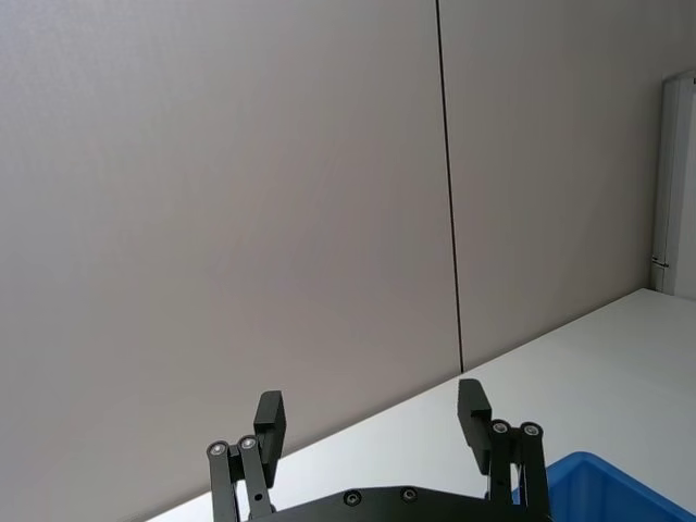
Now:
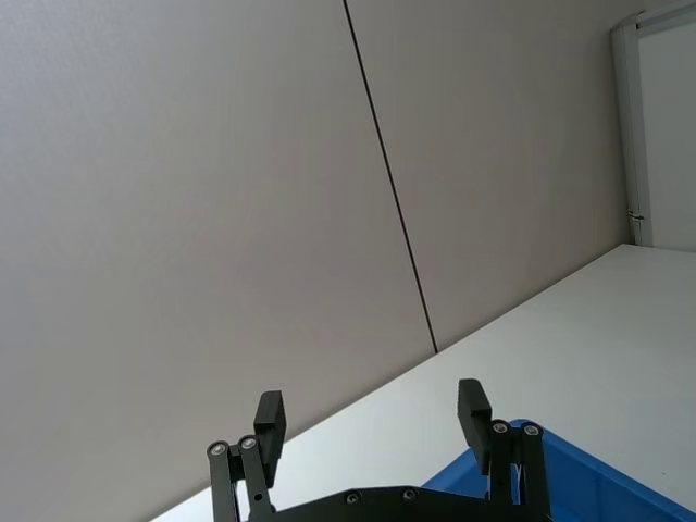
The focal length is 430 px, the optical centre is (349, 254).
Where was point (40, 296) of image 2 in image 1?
[94, 257]
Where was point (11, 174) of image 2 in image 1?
[88, 124]
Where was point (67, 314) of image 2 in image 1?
[117, 281]
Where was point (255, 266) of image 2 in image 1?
[309, 259]
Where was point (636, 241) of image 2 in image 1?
[657, 288]
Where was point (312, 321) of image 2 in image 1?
[353, 323]
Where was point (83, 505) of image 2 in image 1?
[98, 486]
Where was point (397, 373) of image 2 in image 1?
[422, 387]
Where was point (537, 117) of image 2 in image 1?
[588, 153]
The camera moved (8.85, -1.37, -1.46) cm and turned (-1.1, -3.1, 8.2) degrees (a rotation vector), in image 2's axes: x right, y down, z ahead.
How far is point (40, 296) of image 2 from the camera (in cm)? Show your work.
In image 1: (94, 257)
Lens distortion: small
With the camera's turn undone = (94, 257) rotated by (1.1, 3.1, -8.2) degrees = (127, 282)
Parallax in x = 127 - 40 = 87 px
Pixels from centre = 127 - 349 = -222 px
Depth = (focal length * move right - pixels from centre * move ahead) / parallax = (430 * 8.85 - (-222) * (-1.46)) / 87 = (3805.5 - 324.12) / 87 = 3481.38 / 87 = 40.0 cm
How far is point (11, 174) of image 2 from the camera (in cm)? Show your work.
In image 1: (88, 124)
Lens distortion: small
With the camera's turn undone = (88, 124) rotated by (1.1, 3.1, -8.2) degrees = (102, 155)
Parallax in x = 102 - 11 = 91 px
Pixels from centre = 102 - 349 = -247 px
Depth = (focal length * move right - pixels from centre * move ahead) / parallax = (430 * 8.85 - (-247) * (-1.46)) / 91 = (3805.5 - 360.62) / 91 = 3444.88 / 91 = 37.9 cm
